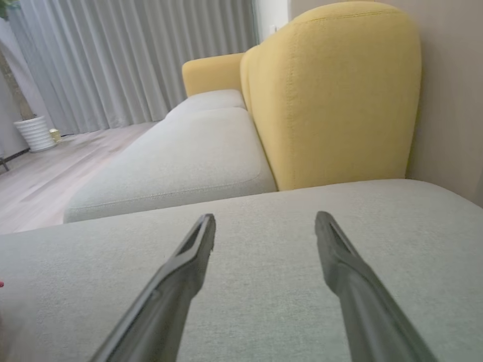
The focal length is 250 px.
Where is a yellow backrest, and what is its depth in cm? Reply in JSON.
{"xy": [332, 71], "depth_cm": 47.0}
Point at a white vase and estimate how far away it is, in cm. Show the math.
Position in the image: (32, 127)
Endpoints: (24, 138), (47, 128)
Span in the image = sqrt((47 - 24)**2 + (138 - 128)**2) = 25 px
Real span ~ 27.1 cm
Distance from the camera = focal length * real span / span in the image = 250 * 27.1 / 25 = 271.0 cm
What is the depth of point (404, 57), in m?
0.471
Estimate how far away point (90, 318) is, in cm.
25.2
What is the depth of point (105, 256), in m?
0.339
